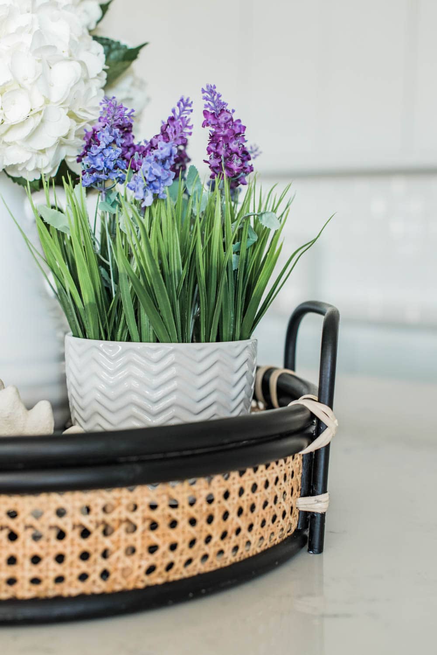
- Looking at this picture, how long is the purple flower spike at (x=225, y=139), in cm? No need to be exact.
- 6 centimetres.
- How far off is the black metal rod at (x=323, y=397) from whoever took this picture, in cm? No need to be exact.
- 52 centimetres.
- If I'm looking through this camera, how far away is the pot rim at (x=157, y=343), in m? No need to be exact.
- 0.52 metres.
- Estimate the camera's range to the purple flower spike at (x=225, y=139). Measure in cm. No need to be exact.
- 53 centimetres.
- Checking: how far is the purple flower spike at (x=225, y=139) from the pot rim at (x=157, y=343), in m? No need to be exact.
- 0.12 metres.
